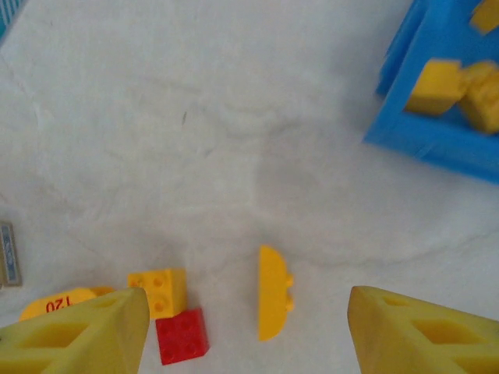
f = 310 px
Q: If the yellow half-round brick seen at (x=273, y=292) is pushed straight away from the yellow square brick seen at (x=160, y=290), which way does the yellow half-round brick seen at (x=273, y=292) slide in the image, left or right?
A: right
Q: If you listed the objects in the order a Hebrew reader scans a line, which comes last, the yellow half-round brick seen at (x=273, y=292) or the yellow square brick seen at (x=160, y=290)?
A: the yellow square brick
